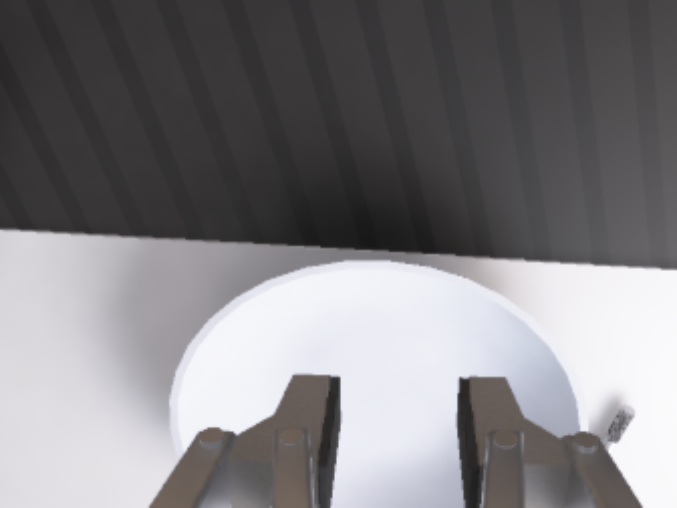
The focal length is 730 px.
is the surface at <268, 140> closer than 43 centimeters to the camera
yes

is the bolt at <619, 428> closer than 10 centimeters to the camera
no

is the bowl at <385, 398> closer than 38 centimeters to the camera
yes

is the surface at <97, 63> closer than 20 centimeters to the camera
no

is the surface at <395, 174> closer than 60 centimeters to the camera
yes

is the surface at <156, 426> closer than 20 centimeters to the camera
no

